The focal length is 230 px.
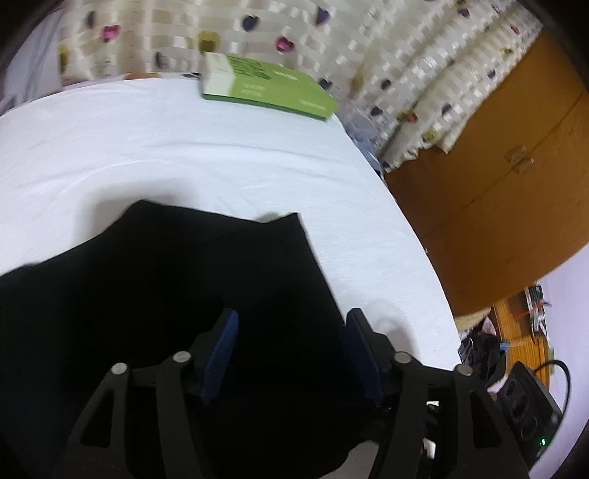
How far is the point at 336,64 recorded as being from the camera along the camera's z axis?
45.9 centimetres

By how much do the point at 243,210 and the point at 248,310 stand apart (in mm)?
92

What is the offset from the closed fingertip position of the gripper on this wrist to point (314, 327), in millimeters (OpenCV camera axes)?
(18, 19, 31)

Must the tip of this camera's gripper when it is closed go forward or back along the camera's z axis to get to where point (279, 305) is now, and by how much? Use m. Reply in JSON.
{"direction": "forward", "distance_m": 0.030}

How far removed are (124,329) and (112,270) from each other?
0.040 m

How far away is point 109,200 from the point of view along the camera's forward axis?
0.140m

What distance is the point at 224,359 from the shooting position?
0.088 metres

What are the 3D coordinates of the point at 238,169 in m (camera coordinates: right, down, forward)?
(-0.054, -0.087, 0.218)

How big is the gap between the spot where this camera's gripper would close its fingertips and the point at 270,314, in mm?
29

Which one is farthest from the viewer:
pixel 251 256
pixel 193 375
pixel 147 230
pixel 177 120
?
pixel 177 120

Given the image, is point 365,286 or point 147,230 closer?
point 147,230

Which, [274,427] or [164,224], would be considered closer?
[274,427]

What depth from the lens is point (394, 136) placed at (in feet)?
2.401

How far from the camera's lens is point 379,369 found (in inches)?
2.76

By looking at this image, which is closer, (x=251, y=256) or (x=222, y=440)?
(x=222, y=440)

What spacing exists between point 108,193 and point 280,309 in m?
0.174

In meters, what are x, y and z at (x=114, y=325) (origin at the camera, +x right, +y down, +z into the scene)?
(-0.109, 0.044, 0.103)

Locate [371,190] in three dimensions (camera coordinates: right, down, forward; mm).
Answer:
(124, -97, 321)

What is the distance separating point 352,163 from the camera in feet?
1.102

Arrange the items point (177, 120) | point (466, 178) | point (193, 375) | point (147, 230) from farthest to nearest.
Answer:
point (466, 178)
point (177, 120)
point (147, 230)
point (193, 375)

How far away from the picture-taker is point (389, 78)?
47.5cm

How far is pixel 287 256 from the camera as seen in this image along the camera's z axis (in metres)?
0.180

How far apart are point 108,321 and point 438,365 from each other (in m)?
0.344

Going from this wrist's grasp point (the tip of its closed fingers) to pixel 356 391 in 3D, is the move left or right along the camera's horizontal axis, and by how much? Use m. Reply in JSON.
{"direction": "right", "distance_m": 0.050}

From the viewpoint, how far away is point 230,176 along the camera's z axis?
20.9 cm

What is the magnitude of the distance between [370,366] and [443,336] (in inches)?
10.36

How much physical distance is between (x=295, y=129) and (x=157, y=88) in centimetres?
23.2
